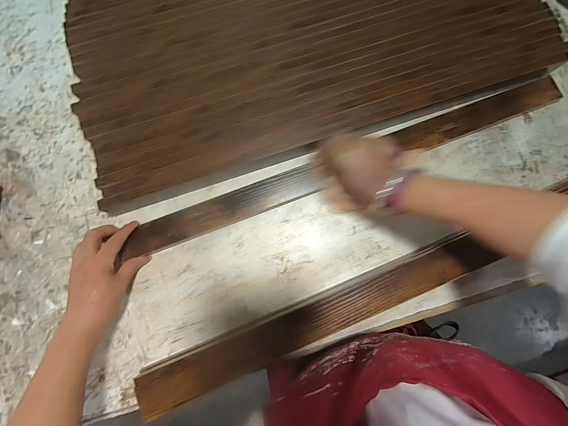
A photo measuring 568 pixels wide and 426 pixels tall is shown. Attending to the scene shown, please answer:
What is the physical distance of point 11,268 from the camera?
401 mm

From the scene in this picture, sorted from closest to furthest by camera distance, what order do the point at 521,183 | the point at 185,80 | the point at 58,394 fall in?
the point at 58,394
the point at 185,80
the point at 521,183

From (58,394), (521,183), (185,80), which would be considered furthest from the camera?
(521,183)

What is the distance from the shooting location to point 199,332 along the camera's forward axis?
0.393 metres

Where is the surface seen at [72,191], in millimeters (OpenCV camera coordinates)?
(-335, -35, 421)

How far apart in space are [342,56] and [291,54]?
80mm

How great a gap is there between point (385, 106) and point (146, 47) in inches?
14.77

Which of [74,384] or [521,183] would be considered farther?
[521,183]

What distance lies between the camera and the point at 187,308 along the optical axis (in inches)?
15.63

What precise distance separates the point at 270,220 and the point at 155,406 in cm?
27.6

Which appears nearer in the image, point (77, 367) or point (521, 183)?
point (77, 367)

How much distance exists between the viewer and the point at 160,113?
39.3 cm

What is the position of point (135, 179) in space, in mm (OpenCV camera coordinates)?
(-209, -48, 376)

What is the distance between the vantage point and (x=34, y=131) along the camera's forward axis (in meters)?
0.433

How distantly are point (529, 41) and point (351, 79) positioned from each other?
11.91 inches

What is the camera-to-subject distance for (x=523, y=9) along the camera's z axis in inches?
17.29

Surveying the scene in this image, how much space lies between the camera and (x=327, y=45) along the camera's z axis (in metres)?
0.417

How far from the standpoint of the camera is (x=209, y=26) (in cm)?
41.4

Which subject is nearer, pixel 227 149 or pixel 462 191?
pixel 462 191

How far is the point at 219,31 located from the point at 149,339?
0.475 m

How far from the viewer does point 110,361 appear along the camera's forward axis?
38.3 cm

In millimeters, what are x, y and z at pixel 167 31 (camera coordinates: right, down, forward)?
(-180, -281, 411)

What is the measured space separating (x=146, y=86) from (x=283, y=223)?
292 millimetres
